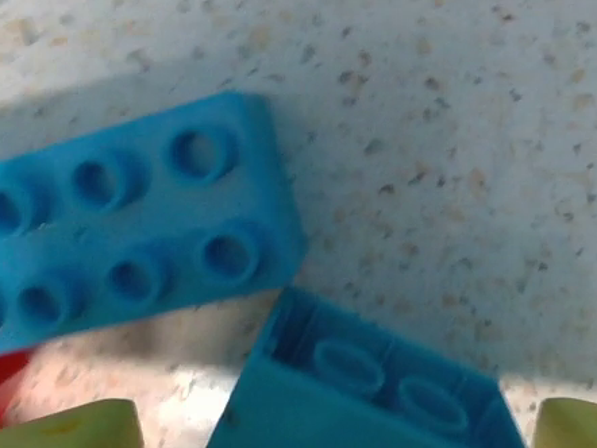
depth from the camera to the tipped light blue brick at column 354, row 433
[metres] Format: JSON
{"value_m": 0.075}

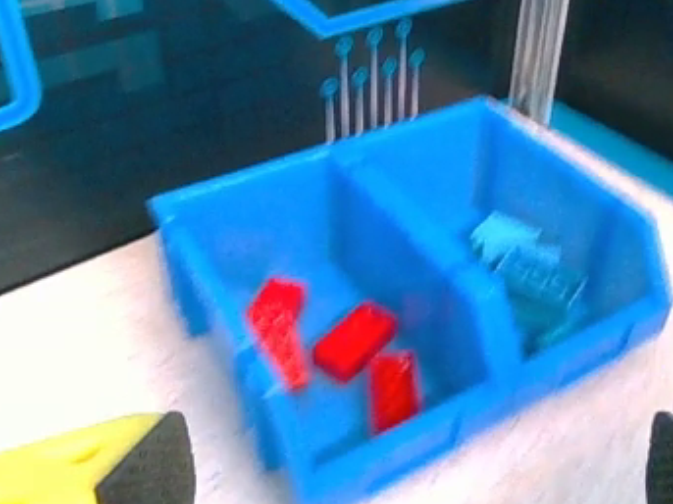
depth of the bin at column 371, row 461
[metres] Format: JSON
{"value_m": 0.458}

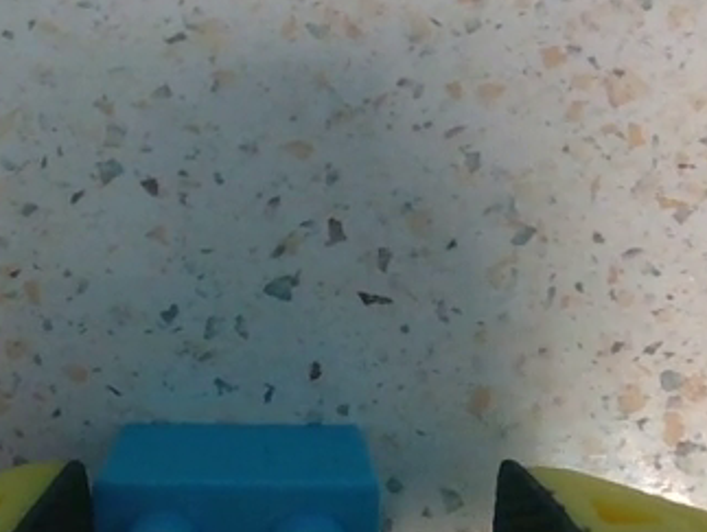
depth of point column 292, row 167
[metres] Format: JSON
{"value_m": 0.108}

